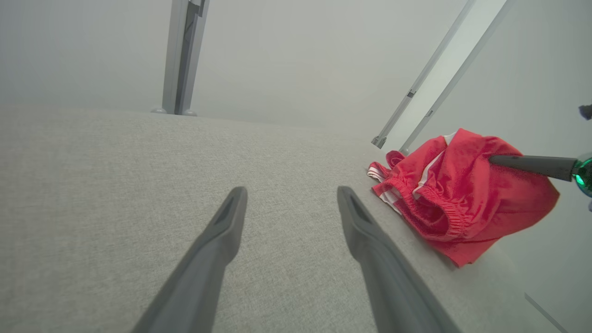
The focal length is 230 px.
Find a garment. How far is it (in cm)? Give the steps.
Location: (457, 194)
Opposite edges: (418, 233), (504, 141)
Size in the image = sqrt((504 - 418)**2 + (233 - 141)**2) = 126 px
Actual size ~ 16.0 cm
Distance from the camera = focal length * actual size / size in the image = 230 * 16.0 / 126 = 29.2 cm
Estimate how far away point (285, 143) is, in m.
0.369
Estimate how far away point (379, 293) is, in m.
0.060
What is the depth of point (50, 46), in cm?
36.9
